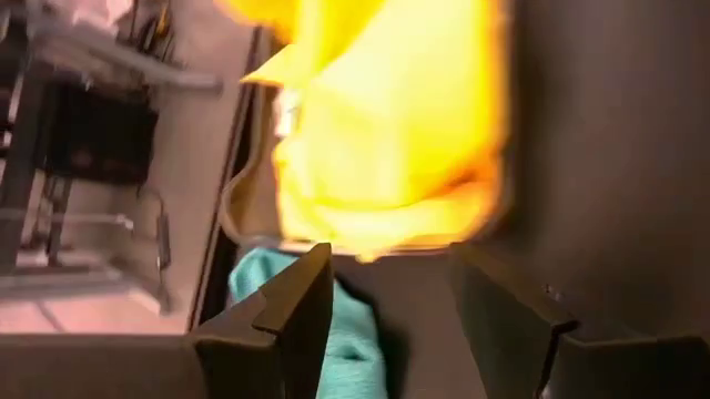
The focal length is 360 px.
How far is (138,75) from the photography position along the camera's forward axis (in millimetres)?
2156

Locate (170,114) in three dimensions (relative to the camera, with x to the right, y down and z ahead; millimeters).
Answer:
(-1069, -504, 2033)

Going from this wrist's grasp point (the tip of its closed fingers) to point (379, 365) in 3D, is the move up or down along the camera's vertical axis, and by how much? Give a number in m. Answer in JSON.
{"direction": "down", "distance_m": 0.092}

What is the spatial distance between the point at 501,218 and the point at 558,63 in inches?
4.20

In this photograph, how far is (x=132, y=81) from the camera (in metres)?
2.156

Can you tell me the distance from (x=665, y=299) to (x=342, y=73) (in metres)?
0.202

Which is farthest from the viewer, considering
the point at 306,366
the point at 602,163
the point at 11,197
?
the point at 11,197

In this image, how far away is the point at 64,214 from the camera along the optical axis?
232.5 centimetres

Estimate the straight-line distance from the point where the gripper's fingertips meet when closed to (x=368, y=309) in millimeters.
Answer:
174

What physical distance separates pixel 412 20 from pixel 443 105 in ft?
0.131

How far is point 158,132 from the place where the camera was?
2.083m

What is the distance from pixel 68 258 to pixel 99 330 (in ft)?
2.103

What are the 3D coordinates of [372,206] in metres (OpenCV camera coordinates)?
(0.006, 0.002, 0.165)

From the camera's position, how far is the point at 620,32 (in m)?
0.214

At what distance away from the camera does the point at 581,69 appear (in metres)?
0.223

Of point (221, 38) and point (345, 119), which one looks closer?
point (345, 119)

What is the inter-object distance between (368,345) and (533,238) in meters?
0.128

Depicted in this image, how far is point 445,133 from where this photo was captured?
145mm

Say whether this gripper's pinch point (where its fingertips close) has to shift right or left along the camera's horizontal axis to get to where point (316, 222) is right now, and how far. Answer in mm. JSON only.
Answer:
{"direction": "left", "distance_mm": 31}

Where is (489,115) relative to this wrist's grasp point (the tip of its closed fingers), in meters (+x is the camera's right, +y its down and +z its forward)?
(0.041, -0.053, 0.030)

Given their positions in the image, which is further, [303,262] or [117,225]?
[117,225]

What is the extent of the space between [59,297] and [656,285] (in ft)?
7.410

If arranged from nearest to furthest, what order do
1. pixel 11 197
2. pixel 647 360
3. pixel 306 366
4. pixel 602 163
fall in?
1. pixel 647 360
2. pixel 306 366
3. pixel 602 163
4. pixel 11 197

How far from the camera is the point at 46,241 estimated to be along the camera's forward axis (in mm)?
2174

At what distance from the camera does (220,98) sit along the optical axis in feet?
5.916

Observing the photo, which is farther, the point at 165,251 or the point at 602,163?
the point at 165,251

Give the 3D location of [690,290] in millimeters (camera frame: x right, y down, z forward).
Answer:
(170, 45, 182)
